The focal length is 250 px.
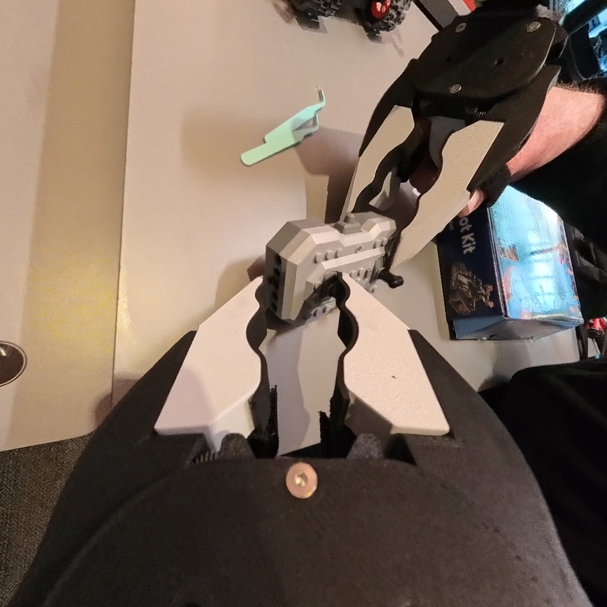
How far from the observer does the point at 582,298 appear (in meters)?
0.49

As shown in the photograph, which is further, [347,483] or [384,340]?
[384,340]

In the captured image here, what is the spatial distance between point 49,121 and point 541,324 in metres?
0.59

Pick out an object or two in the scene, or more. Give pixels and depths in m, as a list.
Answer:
- grey brick-built block (328, 259): 0.144 m
- blue product box (512, 269): 0.281 m
- small black axle pin (394, 280): 0.181 m
- white table (213, 82): 0.182 m

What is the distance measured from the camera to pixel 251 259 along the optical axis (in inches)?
6.94

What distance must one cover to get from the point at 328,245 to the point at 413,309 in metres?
0.17

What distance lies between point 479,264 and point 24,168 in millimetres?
442

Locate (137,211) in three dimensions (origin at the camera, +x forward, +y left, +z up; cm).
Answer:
(14.3, 9.3, 5.1)

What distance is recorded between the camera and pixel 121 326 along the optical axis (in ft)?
0.43

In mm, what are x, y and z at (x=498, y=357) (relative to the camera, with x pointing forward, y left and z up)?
(361, -277, -77)

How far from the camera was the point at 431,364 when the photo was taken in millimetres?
79

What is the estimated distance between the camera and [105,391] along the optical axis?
0.22 metres

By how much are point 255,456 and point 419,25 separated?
0.61 meters

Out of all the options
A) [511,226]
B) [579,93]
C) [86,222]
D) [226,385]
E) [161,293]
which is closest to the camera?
[226,385]

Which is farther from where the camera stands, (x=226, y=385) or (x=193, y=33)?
(x=193, y=33)

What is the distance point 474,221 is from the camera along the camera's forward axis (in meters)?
0.28

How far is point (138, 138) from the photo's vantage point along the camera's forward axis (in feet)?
0.49

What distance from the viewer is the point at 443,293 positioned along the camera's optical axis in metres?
0.31
